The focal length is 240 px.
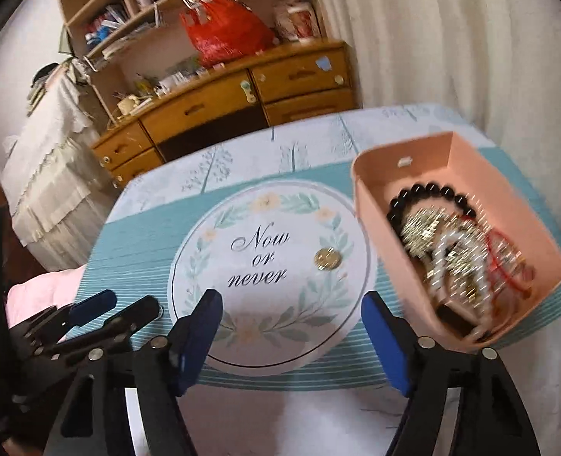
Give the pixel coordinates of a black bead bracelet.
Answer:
(427, 194)

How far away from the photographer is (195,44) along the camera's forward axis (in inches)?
29.63

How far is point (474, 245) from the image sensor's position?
0.13 m

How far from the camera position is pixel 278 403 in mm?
130

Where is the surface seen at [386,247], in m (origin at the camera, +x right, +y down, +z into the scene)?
(0.075, 0.013, 0.155)

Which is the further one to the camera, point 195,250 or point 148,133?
point 148,133

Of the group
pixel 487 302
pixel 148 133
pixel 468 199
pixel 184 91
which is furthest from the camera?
pixel 148 133

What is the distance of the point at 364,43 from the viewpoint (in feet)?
1.60

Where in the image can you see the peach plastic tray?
[373, 187]

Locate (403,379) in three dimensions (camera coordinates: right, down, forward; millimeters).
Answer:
(40, 50, 59)

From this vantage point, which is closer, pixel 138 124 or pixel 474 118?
pixel 474 118

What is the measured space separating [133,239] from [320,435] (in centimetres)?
33.1

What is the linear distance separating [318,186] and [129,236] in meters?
0.28

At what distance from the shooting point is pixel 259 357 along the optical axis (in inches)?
6.13

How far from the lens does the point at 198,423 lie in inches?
5.04

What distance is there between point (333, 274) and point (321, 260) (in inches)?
0.67

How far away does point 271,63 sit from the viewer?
0.68 meters

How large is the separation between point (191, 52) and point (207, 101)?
0.62 m

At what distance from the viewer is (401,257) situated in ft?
0.42
